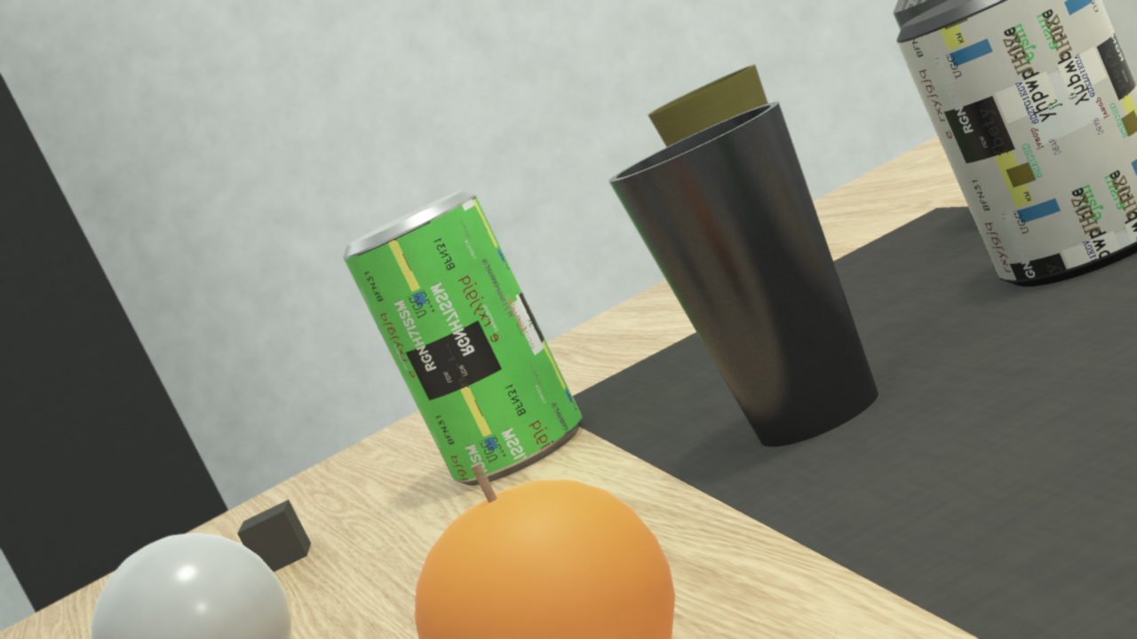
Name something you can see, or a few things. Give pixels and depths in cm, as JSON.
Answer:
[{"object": "can", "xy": [465, 338], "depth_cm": 69.1}, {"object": "cup", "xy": [753, 272], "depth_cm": 53.2}]

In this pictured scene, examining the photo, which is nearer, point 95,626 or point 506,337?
point 95,626

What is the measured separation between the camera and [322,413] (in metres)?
3.27

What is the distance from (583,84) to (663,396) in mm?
2410

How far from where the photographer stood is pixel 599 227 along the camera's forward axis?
312.9cm

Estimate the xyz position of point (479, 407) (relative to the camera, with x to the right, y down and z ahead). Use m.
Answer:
(-0.039, 0.039, 0.696)

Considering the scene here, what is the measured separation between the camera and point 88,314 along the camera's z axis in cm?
287.8

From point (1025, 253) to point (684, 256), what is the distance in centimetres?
14.4

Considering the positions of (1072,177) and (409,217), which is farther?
(409,217)

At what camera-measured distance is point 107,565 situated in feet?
9.48

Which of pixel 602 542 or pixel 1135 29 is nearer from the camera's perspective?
pixel 602 542

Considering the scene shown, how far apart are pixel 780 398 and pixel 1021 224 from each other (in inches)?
4.85

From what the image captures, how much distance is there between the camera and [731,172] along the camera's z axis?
524 mm

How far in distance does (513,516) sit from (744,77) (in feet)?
1.89

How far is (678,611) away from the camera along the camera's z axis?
44.7 cm

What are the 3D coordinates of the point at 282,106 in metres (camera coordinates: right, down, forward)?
(-0.568, -0.423, 3.147)

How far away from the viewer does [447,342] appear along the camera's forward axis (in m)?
0.69

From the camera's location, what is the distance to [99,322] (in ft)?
9.46
